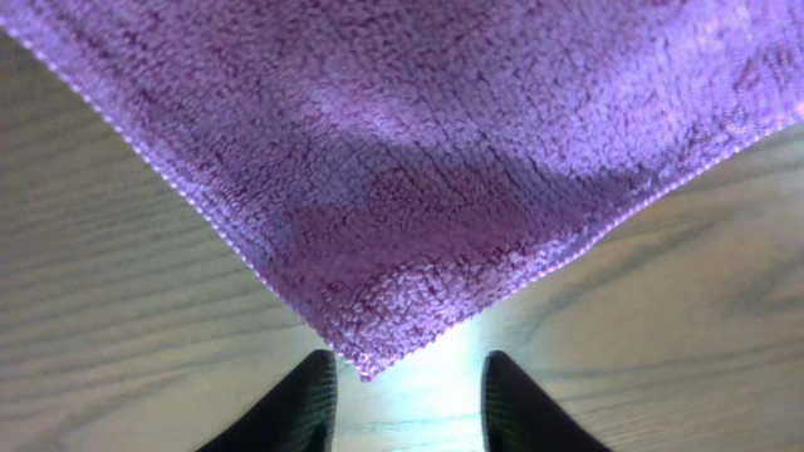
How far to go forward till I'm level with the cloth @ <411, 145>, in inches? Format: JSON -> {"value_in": 1.1}
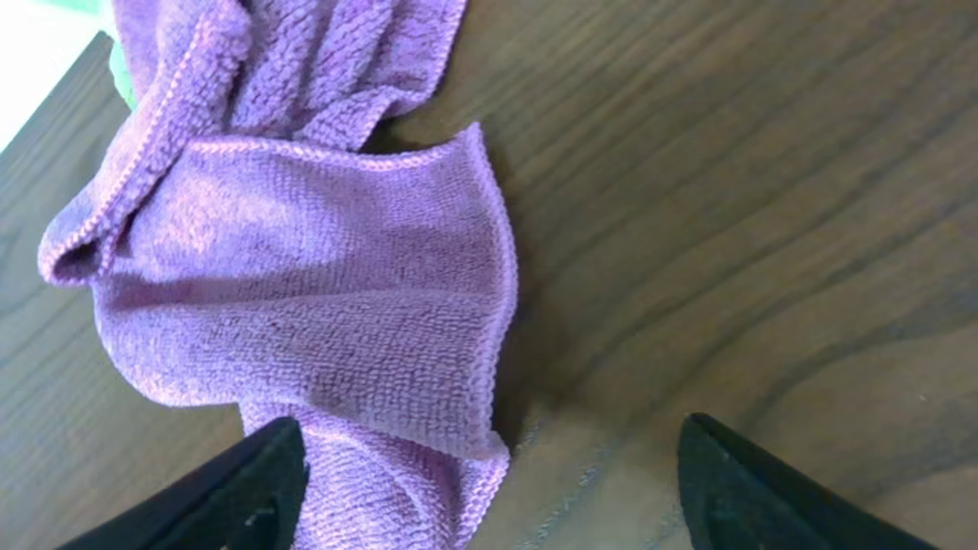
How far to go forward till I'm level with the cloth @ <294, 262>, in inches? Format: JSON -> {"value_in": 2.2}
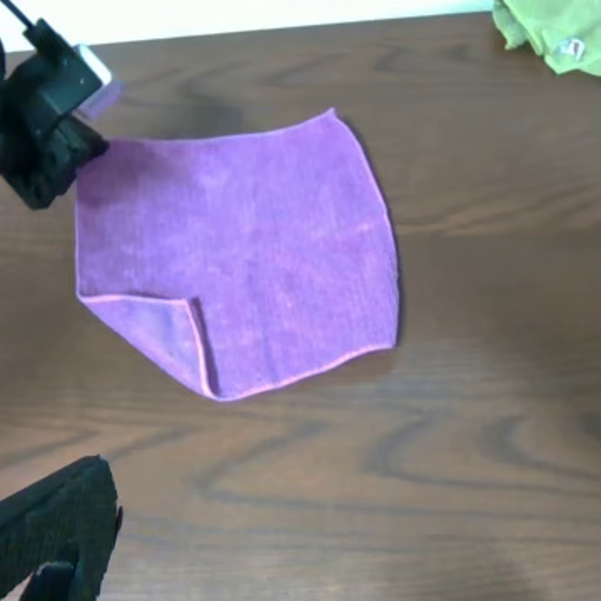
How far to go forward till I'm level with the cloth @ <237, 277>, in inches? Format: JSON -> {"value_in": 15.9}
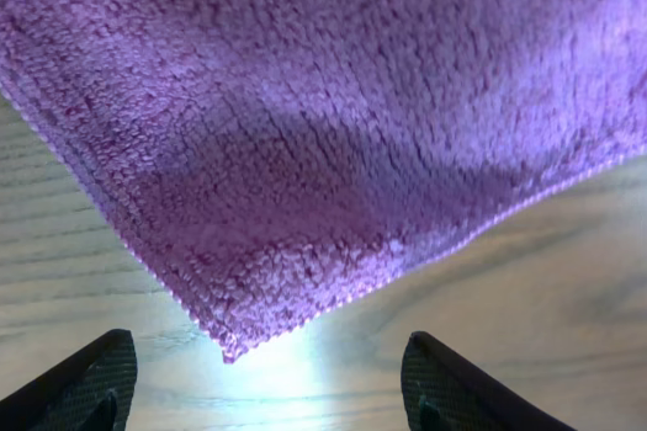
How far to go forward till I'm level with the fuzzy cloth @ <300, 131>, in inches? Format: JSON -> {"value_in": 1.0}
